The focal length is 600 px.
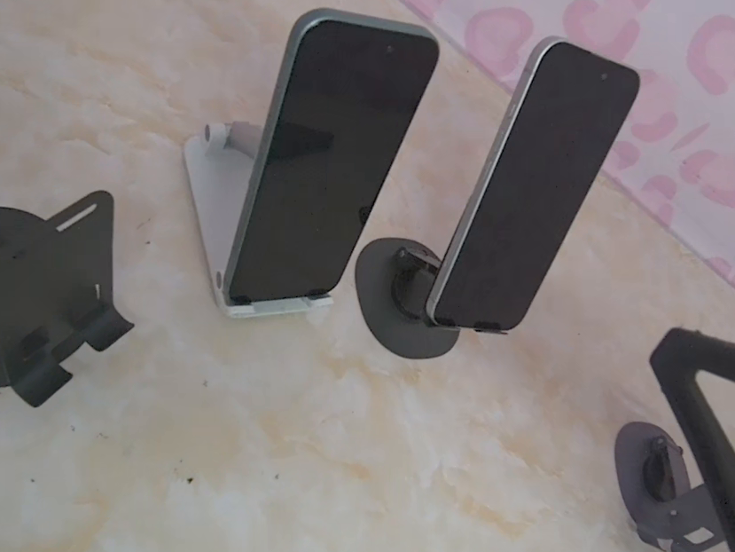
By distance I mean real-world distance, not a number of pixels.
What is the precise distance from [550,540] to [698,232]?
396 mm

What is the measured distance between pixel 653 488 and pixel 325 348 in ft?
0.917

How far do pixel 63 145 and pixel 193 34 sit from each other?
4.91 inches

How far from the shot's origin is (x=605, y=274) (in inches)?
20.95

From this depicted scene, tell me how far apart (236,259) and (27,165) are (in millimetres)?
122

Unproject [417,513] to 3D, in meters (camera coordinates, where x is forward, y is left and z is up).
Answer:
(0.343, -0.028, -0.133)

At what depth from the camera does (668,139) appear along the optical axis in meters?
0.591

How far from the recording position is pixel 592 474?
42.8 cm

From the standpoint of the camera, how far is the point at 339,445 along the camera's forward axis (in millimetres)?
335

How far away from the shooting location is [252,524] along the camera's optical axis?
0.292 meters

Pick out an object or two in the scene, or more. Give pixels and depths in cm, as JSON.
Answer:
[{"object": "white stand", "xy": [211, 220], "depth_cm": 34.5}]

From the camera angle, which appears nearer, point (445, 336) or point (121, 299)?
point (121, 299)

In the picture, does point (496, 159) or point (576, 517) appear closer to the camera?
point (496, 159)

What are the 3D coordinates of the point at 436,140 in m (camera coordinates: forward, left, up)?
(0.486, -0.052, 0.096)

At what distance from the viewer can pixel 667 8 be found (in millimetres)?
519

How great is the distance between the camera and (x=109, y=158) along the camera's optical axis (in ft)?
1.102

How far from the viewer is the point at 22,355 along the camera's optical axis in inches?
9.37

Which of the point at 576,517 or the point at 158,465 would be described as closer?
the point at 158,465
